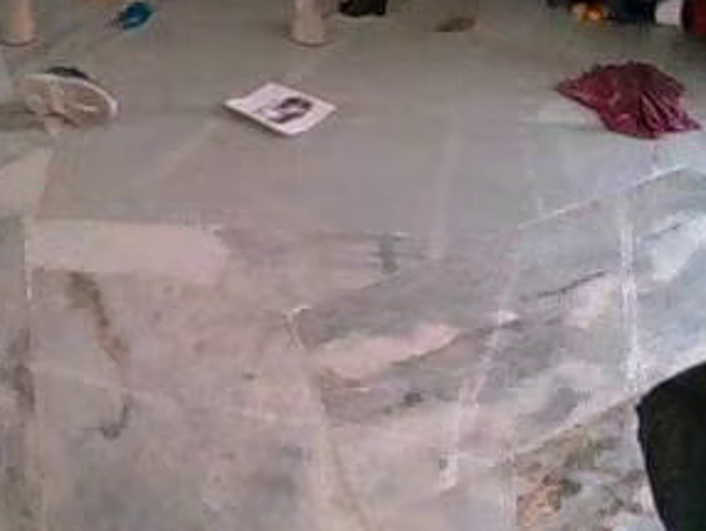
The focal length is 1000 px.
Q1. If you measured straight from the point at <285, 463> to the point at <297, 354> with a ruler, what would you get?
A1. Approx. 16.7 centimeters

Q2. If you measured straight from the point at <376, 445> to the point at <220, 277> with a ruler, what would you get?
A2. Approx. 32.4 centimeters

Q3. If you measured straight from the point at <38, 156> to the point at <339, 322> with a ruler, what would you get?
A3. Approx. 53.6 centimeters

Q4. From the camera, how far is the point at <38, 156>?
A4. Approx. 143.3 centimeters

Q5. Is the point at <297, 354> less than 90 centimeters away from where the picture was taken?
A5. No

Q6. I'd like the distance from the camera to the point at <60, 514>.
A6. Approx. 95.3 centimeters

